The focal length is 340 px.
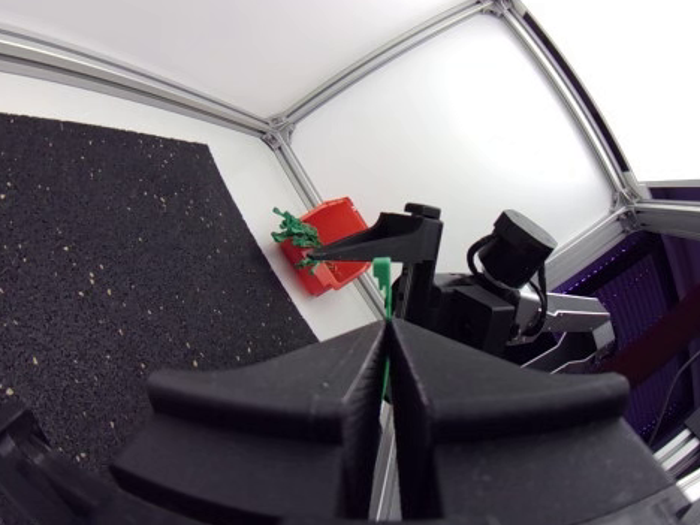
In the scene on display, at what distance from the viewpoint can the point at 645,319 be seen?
2.115 meters

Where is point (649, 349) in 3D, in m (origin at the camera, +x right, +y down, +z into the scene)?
(2.192, 0.720, 1.735)

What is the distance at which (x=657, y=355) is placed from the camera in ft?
5.617

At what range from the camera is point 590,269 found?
7.744ft

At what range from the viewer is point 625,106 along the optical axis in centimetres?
51.6

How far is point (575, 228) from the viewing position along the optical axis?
770mm

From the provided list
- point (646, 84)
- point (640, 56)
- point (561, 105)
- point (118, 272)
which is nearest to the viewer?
point (118, 272)

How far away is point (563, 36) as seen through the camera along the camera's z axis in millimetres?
565

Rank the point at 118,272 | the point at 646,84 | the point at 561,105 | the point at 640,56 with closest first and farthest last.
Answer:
the point at 118,272 → the point at 640,56 → the point at 646,84 → the point at 561,105

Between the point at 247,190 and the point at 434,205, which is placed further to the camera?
the point at 434,205

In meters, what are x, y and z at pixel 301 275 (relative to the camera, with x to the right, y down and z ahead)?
(-0.093, 0.026, 0.644)

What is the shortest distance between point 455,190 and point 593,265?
236.4 cm

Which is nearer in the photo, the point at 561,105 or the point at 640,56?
the point at 640,56

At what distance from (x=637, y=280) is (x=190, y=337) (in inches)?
122.92

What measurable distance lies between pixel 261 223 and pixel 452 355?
59.3 centimetres

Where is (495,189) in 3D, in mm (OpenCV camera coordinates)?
(375, -187, 804)

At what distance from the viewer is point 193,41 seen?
42.7cm

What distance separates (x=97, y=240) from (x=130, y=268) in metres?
0.046

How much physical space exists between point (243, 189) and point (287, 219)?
16.5 centimetres

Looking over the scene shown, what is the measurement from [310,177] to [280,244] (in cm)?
33.8

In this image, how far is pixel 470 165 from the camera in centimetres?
80.7

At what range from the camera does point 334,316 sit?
2.251 ft

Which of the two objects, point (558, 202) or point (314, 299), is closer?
point (314, 299)
